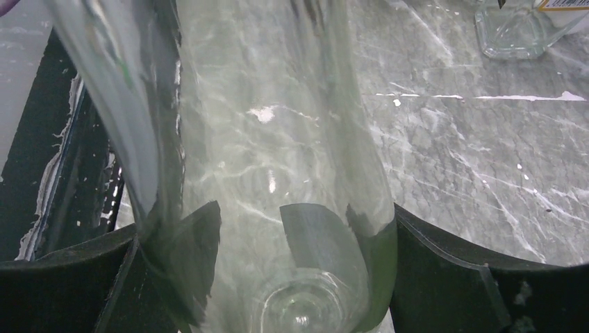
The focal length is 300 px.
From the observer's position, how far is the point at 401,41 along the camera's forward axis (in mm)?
313

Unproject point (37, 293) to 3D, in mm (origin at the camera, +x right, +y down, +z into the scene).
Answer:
(-49, 24, 56)

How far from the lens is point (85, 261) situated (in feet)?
0.226

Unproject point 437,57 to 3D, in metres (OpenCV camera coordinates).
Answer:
(0.140, -0.109, 0.305)

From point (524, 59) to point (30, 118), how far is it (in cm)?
50.1

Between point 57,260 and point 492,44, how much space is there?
14.02 inches

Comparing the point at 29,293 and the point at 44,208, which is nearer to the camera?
the point at 29,293

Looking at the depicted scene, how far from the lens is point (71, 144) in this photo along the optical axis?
0.963 ft

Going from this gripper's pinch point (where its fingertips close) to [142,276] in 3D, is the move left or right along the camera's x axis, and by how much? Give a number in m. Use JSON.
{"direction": "left", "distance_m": 0.042}

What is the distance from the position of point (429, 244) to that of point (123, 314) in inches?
3.43

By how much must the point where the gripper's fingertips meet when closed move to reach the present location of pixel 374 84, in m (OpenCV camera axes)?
(0.079, -0.098, 0.150)

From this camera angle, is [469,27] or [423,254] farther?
[469,27]

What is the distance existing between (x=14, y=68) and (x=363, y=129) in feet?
1.238

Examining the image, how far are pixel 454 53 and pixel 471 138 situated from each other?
9.3 cm

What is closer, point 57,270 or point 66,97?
point 57,270

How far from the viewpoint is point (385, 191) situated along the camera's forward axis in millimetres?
267

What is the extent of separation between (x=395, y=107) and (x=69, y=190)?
32.0 centimetres

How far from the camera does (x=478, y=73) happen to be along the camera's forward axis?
297 mm

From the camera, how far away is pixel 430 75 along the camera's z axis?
29.9 cm

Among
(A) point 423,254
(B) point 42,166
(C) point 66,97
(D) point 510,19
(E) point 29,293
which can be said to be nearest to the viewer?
(E) point 29,293

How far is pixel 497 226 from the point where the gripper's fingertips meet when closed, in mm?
206

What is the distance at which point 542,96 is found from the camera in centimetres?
28.7

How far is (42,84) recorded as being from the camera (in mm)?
313

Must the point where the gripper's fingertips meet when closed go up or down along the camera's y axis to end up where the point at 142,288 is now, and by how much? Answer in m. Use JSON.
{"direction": "down", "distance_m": 0.019}

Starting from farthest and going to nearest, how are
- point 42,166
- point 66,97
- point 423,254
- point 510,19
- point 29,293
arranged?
1. point 66,97
2. point 42,166
3. point 510,19
4. point 423,254
5. point 29,293

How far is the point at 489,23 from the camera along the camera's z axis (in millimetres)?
286

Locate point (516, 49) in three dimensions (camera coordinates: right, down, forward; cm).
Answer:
(20.9, -11.2, 28.8)
